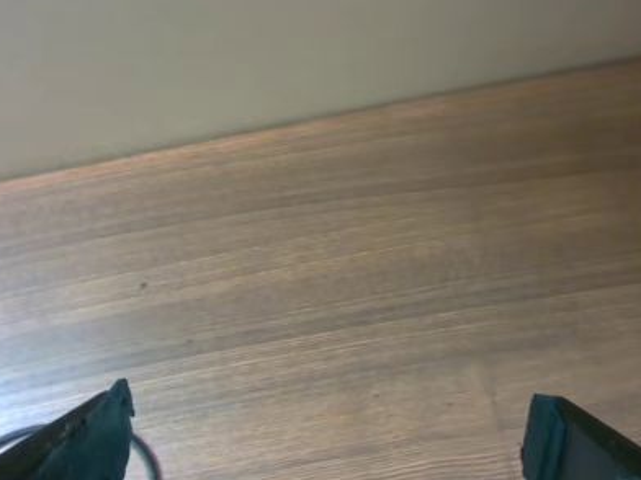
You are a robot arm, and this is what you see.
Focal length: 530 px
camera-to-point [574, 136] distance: 527 millimeters.
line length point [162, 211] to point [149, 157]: 72 millimeters.
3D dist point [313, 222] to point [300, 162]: 74 millimeters.
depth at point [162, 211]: 525 millimeters.
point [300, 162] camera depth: 540 millimeters.
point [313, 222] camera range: 504 millimeters.
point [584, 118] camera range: 536 millimeters.
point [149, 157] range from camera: 559 millimeters.
